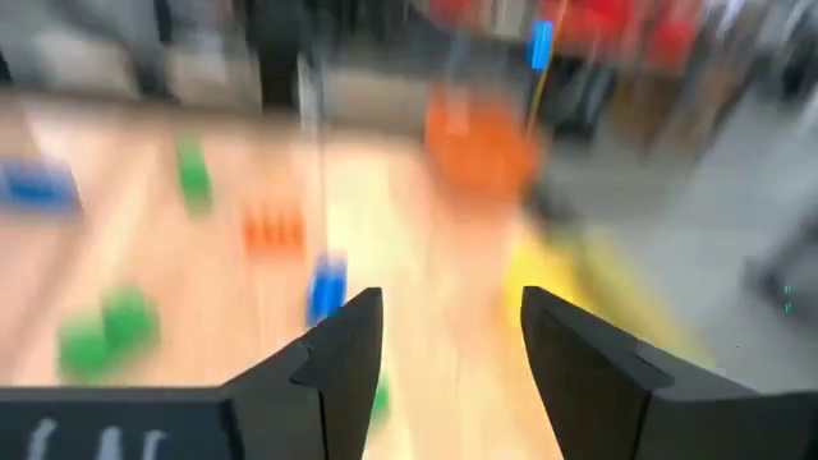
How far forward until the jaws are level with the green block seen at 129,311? 178mm
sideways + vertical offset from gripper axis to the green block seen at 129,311 228mm to the left, 112mm down
